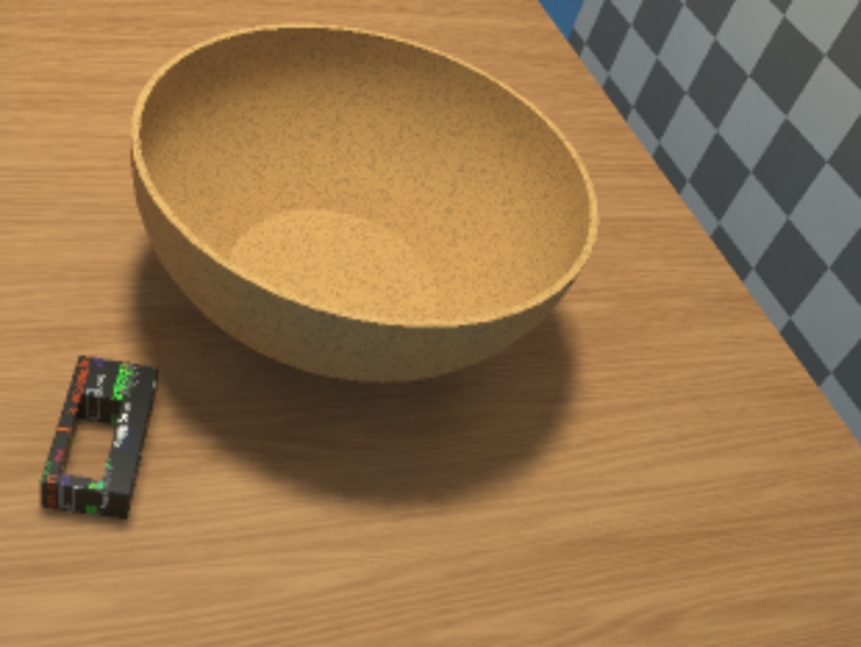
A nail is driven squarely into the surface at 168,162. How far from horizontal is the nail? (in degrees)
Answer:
Roughly 27 deg.
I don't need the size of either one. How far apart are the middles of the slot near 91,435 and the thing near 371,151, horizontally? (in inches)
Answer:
Roughly 6 inches.
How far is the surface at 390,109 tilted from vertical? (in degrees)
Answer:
Roughly 24 deg.
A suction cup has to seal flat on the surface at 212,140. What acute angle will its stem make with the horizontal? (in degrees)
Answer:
Roughly 33 deg.
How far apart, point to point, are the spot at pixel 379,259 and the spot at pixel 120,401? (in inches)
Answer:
Roughly 6 inches.
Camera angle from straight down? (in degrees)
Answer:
Roughly 46 deg.
